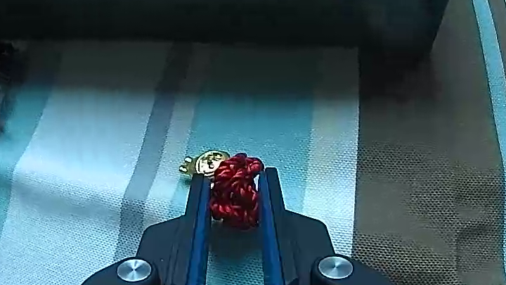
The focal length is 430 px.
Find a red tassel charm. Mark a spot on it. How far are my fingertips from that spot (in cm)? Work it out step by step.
Where the fingertips would meet: pixel (237, 198), depth ≈ 12.9 cm
Red tassel charm: pixel (235, 203), depth ≈ 12.0 cm
Forward = object depth - fingertip depth = 12.0 - 12.9 = -0.9 cm
Right of the fingertips ≈ -0.1 cm
Down from the fingertips ≈ -0.1 cm
Distance = sqrt(forward^2 + right^2 + down^2) = sqrt((-0.9)^2 + (-0.1)^2 + (-0.1)^2) = 0.9 cm
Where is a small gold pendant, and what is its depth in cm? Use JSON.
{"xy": [204, 162], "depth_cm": 13.4}
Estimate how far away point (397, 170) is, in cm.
13.0
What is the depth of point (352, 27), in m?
0.148
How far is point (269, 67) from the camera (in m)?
0.160
